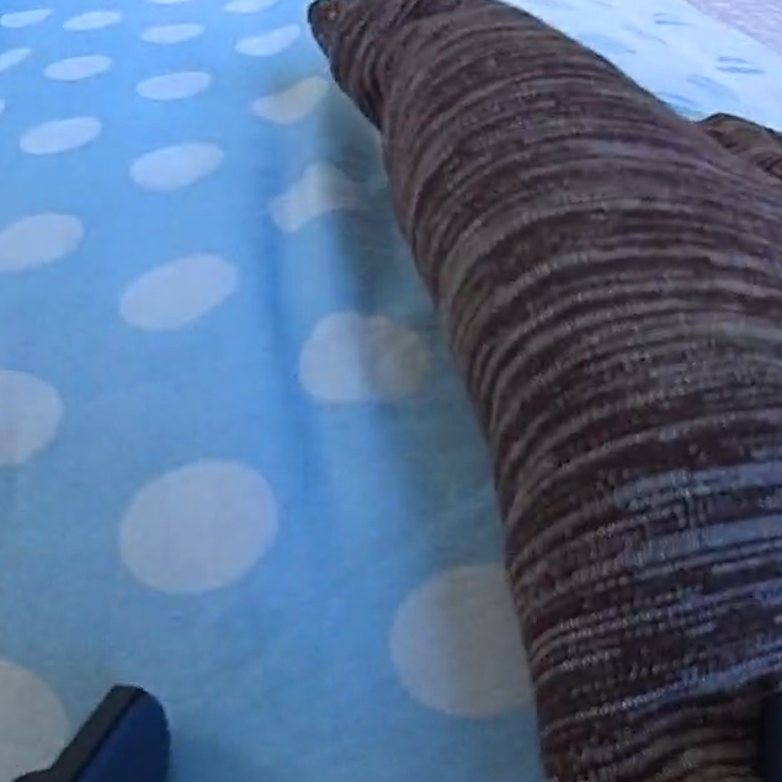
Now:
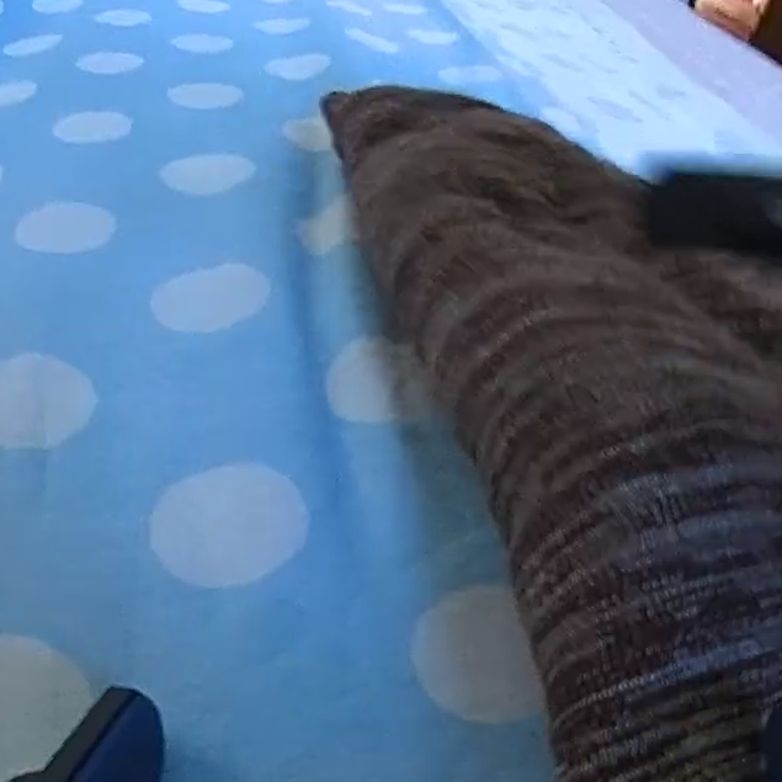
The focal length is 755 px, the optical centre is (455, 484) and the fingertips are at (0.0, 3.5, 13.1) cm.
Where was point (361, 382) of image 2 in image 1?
[335, 360]
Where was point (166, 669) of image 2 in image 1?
[147, 679]
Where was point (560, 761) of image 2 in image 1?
[551, 774]
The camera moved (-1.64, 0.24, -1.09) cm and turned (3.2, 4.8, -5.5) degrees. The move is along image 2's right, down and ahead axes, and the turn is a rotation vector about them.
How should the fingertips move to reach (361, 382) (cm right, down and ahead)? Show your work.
Match in image 1: (335, 360)
Lens distortion: small
With the camera's turn undone = (335, 360) rotated by (-3.2, -4.8, 5.5) degrees = (281, 387)
Parallax in x = 281 - 361 = -80 px
Pixels from centre = 281 - 455 = -174 px
Depth = (focal length * move right - pixels from centre * move ahead) / parallax = (755 * (-1.64) - (-174) * (-1.09)) / (-80) = (-1238.2 - 189.66) / (-80) = -1427.86 / (-80) = 17.8 cm
Right of the camera = (x - centre x) * depth / focal length = (361 - 455) * 17.8 / 755 = -2.2 cm
Down from the camera = (y - centre y) * depth / focal length = (382 - 484) * 17.8 / 755 = -2.4 cm
Offset = (right, down, depth) - fingertips = (-2.2, -2.4, 17.8) - (0.0, 3.5, 13.1) = (-2.2, -5.9, 4.7) cm
Between the fingers? no
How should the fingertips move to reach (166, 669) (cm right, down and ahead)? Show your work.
Match in image 1: (147, 679)
Lens distortion: too large to triangulate
Estimated depth: about 11.8 cm
Right of the camera: about -4.9 cm
Down from the camera: about 3.1 cm
Offset = (right, down, depth) - fingertips = (-4.9, 3.1, 11.8) - (0.0, 3.5, 13.1) = (-4.9, -0.4, -1.3) cm
Between the fingers? maybe
